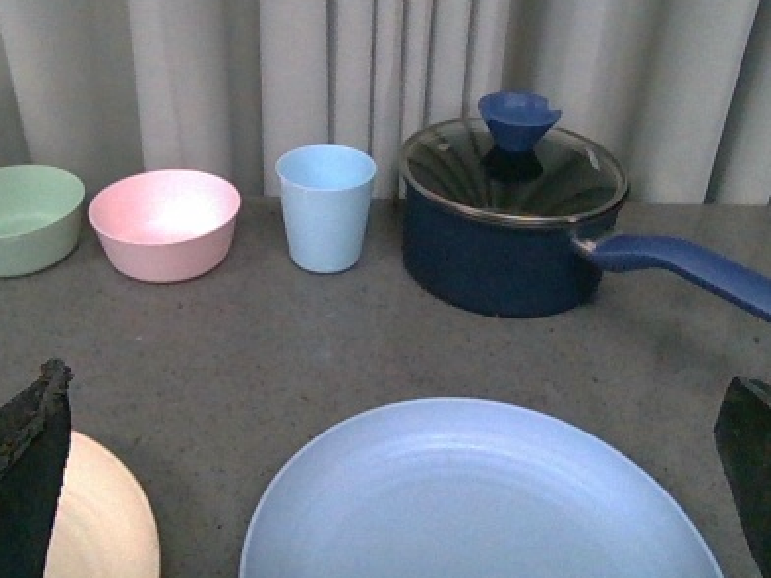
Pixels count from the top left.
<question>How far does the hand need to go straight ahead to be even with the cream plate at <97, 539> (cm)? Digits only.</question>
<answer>17.8</answer>
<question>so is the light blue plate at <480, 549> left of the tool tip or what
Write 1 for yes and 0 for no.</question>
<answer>0</answer>
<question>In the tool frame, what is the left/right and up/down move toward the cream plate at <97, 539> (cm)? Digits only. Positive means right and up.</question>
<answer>-12.0, -25.7</answer>
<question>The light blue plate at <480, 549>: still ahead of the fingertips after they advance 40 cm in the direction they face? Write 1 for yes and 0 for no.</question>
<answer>0</answer>
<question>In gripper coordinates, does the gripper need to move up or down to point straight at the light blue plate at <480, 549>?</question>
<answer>down</answer>
